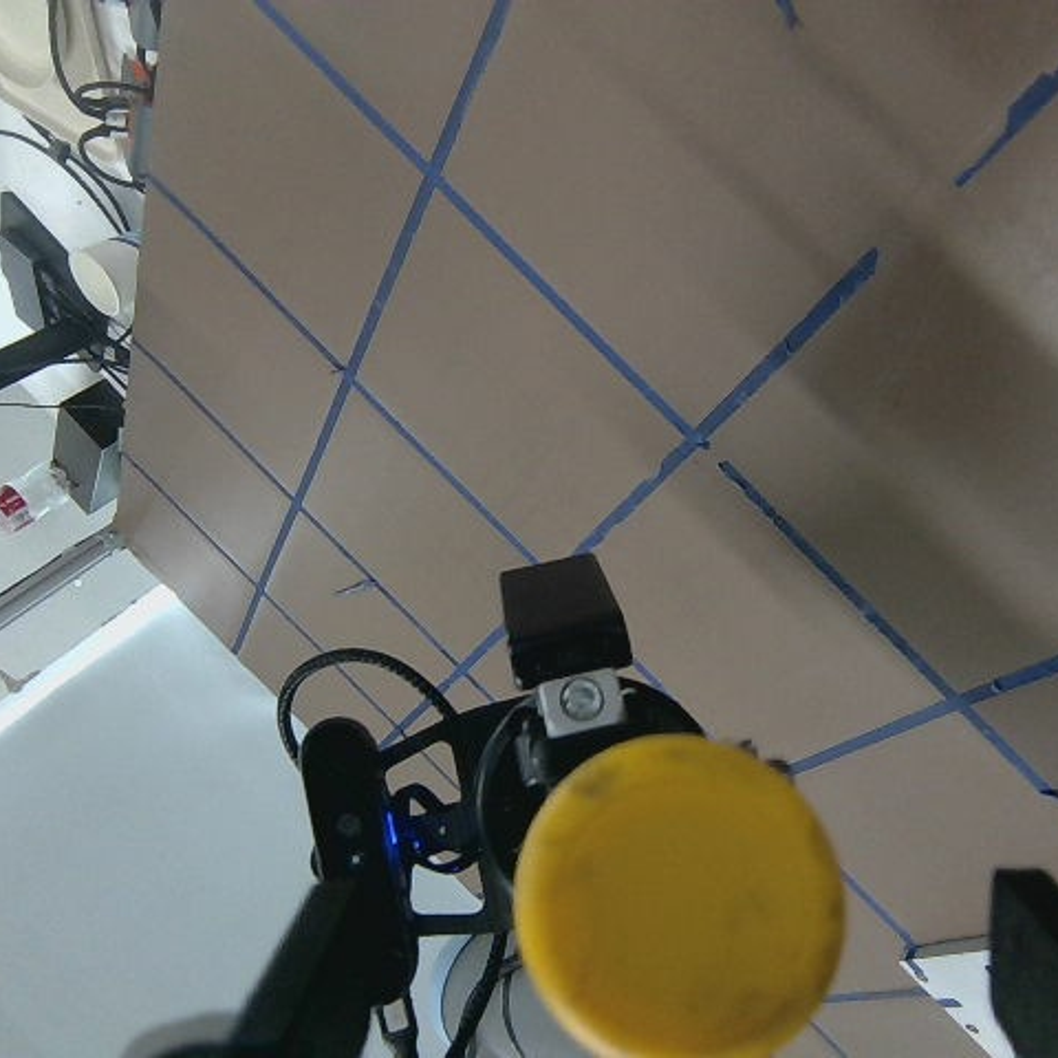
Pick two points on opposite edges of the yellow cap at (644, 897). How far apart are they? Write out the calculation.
Real size ≈ 6.7 cm
Edges: (514, 897), (840, 897)
Size in pixels = 840 − 514 = 326 px
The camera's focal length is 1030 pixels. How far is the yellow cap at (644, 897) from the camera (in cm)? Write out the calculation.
Distance from the camera = focal length × real size / size in pixels = 1030 × 6.7 / 326 = 21.2 cm
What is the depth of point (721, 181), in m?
0.54
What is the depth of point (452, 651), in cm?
103.3
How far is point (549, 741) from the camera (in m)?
0.28
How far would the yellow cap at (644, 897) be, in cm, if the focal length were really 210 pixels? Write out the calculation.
Distance from the camera = focal length × real size / size in pixels = 210 × 6.7 / 326 = 4.3 cm
